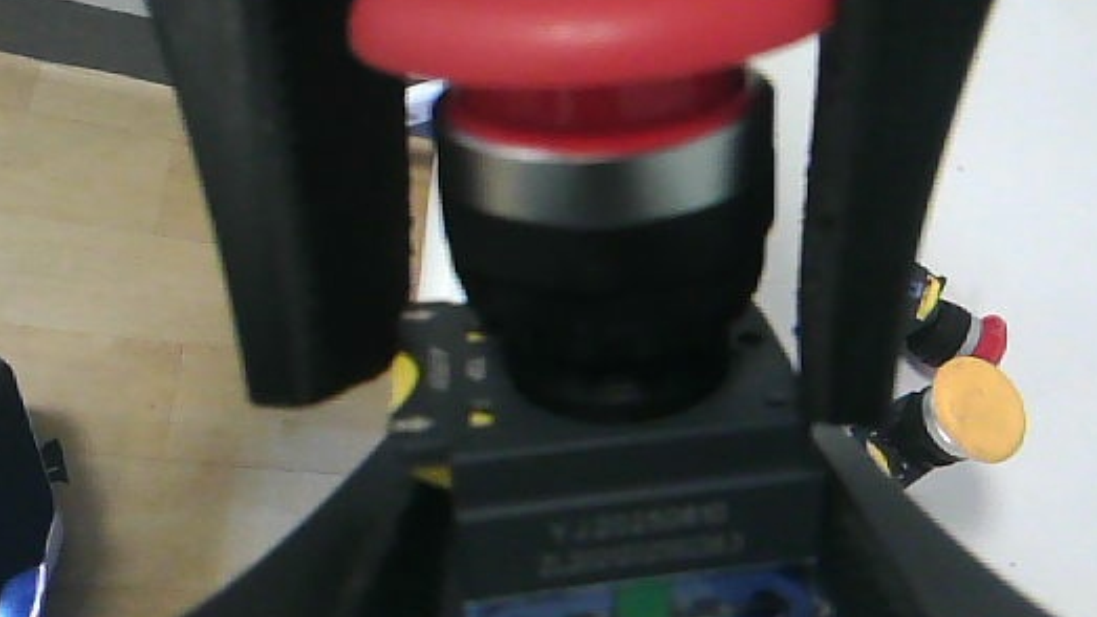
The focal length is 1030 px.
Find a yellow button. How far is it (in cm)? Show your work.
Position in the image: (978, 401)
Endpoints: (939, 369), (1018, 448)
Size in the image = √((1018 - 939)² + (448 - 369)²) = 112 px
True size ≈ 4.1 cm
Depth = focal length · true size / size in the image = 1030 · 4.1 / 112 = 37.7 cm
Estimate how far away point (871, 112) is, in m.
0.084
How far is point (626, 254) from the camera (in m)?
0.088
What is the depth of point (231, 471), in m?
1.014
